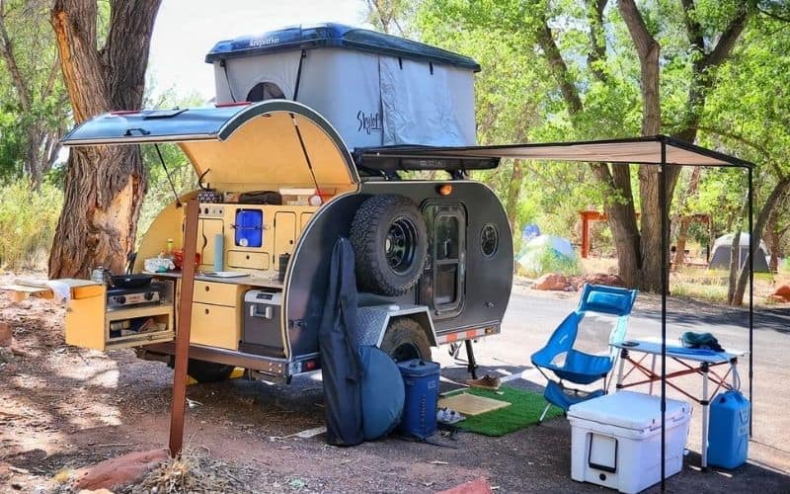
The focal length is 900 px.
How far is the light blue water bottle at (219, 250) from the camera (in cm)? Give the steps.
Edges: (219, 233), (218, 272)
Actual size across the view ~ 33.8 cm
Apparent size = sqrt((219 - 218)**2 + (272 - 233)**2) = 39 px
Distance from the camera = focal length * actual size / apparent size = 900 * 33.8 / 39 = 780.0 cm
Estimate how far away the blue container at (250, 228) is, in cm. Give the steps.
Edges: (248, 209), (248, 247)
Actual size across the view ~ 32.8 cm
Apparent size = 247 - 209 = 38 px
Distance from the camera = focal length * actual size / apparent size = 900 * 32.8 / 38 = 776.8 cm
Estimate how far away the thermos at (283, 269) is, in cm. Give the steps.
Edges: (285, 252), (279, 281)
Actual size across the view ~ 23.4 cm
Apparent size = sqrt((285 - 279)**2 + (281 - 252)**2) = 30 px
Distance from the camera = focal length * actual size / apparent size = 900 * 23.4 / 30 = 702.0 cm
